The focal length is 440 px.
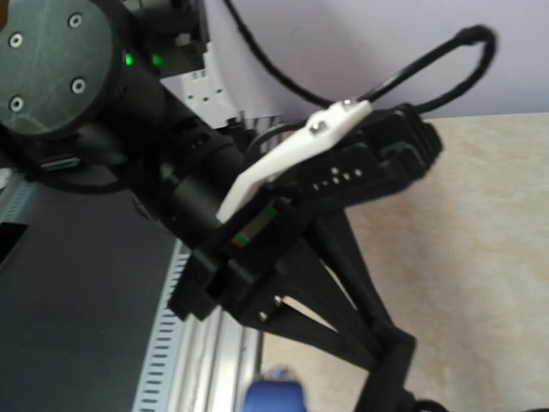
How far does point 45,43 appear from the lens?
0.150 m

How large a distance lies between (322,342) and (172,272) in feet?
1.235

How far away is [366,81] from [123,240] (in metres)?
0.472

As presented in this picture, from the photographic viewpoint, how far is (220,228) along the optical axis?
0.619 ft

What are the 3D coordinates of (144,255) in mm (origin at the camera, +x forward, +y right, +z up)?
(593, -175, -68)

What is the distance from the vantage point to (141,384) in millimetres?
453

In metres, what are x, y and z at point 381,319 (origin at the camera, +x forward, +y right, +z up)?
(0.216, 0.057, -0.058)

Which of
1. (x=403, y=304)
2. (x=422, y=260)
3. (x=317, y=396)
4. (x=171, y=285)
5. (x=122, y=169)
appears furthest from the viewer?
(x=171, y=285)

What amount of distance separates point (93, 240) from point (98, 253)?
32 millimetres

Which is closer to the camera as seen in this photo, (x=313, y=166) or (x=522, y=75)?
(x=313, y=166)

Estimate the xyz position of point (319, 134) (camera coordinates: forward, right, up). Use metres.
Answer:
(0.152, 0.017, 0.025)

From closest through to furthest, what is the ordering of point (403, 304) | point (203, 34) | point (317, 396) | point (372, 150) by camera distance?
point (372, 150)
point (203, 34)
point (317, 396)
point (403, 304)

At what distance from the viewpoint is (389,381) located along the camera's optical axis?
0.191 m

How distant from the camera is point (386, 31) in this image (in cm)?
65.8

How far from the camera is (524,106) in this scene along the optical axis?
0.726m

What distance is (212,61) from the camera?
47.1cm

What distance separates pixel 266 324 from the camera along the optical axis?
8.81 inches

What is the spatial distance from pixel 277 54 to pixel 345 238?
0.557 m

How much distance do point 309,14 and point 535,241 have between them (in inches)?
18.29

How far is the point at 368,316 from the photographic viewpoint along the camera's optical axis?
217 millimetres

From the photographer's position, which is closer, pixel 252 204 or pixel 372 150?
pixel 372 150

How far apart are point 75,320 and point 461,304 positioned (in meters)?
0.473

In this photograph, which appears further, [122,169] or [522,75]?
[522,75]
